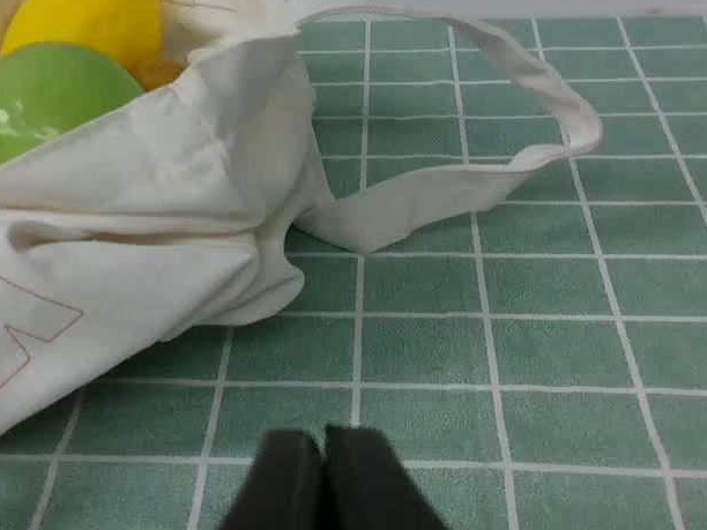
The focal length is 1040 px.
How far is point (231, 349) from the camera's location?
0.376 meters

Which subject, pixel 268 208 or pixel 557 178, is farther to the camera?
pixel 557 178

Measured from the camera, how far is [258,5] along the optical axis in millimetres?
437

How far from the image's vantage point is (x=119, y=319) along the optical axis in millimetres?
309

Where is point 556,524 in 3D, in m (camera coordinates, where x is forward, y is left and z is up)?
(0.317, -0.059, -0.076)

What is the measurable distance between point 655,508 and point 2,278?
0.203 m

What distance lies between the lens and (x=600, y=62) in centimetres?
56.5

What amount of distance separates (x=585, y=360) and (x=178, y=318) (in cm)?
14.6

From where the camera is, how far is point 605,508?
322mm

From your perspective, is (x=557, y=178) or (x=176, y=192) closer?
(x=176, y=192)

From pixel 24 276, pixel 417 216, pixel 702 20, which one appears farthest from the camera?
pixel 702 20

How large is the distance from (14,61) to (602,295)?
0.778ft

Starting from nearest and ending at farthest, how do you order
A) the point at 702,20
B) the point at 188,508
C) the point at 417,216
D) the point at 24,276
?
the point at 188,508
the point at 24,276
the point at 417,216
the point at 702,20

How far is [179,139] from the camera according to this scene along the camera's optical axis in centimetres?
31.3

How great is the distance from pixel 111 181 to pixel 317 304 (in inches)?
4.45

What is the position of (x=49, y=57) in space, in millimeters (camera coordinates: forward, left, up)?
(380, 113, 77)

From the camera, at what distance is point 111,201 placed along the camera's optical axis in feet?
1.017

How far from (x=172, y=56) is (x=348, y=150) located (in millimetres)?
93

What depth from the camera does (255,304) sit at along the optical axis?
1.165 feet

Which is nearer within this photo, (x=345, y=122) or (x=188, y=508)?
(x=188, y=508)

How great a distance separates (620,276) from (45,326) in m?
0.224

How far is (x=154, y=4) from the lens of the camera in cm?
46.3

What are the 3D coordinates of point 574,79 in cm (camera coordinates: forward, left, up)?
(55.0, -11.4, 9.6)
